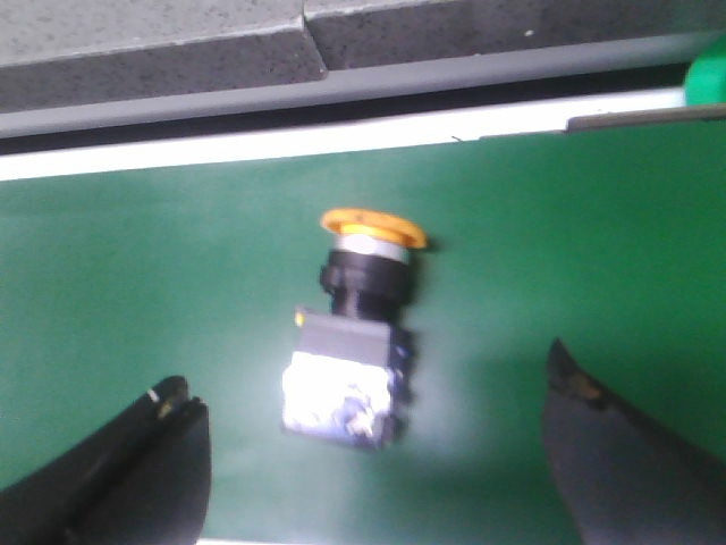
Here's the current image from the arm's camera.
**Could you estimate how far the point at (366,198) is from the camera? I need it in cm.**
22.4 cm.

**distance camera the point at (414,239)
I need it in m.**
0.198 m.

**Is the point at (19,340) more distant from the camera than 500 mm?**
No.

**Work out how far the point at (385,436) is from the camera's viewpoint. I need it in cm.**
17.8 cm.

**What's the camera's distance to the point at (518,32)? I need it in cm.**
23.7 cm.

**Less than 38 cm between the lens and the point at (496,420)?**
Yes.

